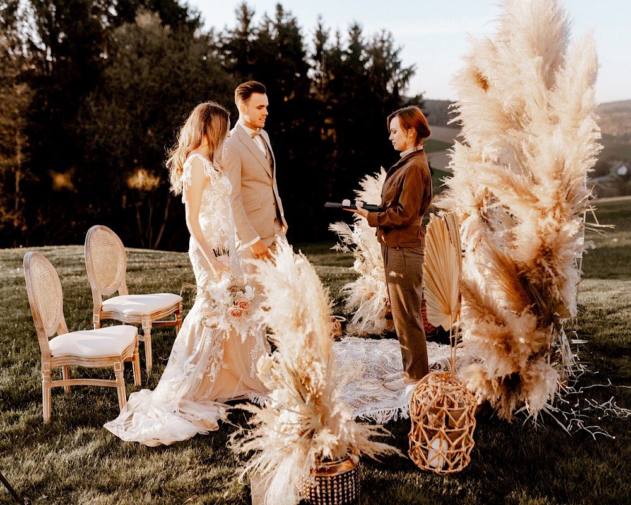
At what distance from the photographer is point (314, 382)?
2.08 meters

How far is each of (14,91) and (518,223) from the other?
59.8ft

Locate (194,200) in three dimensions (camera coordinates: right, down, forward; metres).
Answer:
(-0.88, -0.38, 3.58)

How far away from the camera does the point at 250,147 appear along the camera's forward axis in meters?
3.77

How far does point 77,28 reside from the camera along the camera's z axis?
17.5 m

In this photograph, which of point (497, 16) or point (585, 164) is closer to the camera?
point (585, 164)

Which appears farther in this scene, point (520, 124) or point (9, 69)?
point (9, 69)

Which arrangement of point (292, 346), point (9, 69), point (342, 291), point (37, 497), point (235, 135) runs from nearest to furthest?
point (292, 346), point (37, 497), point (235, 135), point (342, 291), point (9, 69)

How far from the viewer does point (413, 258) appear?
3557 millimetres

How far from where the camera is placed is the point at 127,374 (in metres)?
4.30

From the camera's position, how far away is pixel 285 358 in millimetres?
2107

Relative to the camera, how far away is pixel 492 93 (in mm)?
3037

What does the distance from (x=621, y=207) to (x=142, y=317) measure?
77.5 feet

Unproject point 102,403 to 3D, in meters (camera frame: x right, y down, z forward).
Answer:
(-1.59, 1.13, 3.70)

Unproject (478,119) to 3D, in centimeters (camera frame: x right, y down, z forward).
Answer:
(103, -84, 311)

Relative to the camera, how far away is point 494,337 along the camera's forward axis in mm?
2551

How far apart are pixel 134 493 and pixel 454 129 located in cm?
349

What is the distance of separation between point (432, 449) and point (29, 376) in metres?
3.47

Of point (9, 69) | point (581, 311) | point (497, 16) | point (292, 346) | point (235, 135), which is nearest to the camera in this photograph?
point (292, 346)

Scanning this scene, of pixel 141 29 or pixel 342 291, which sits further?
pixel 141 29

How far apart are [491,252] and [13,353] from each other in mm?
4594

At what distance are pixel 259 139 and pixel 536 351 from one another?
2.54 m

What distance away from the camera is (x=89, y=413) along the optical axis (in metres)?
3.53
